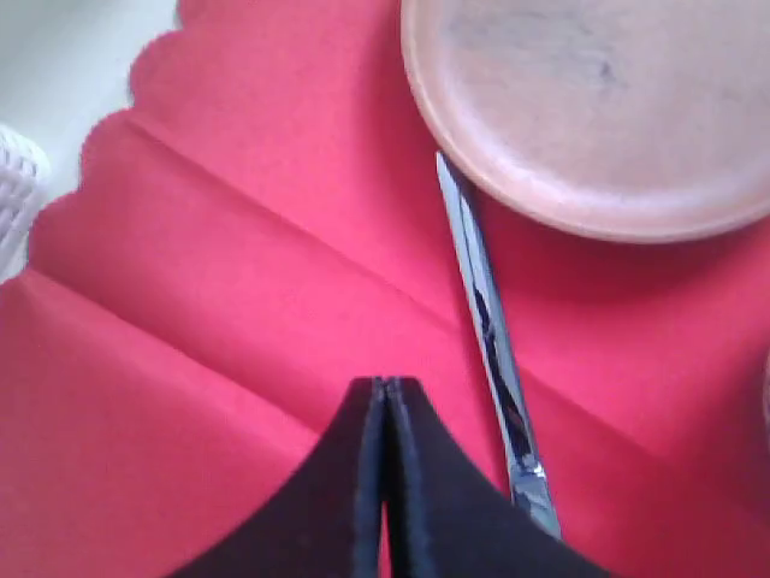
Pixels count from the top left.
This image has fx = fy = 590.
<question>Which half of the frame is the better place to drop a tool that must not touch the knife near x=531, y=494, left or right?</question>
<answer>left</answer>
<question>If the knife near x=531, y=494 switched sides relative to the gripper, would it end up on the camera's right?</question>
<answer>no</answer>
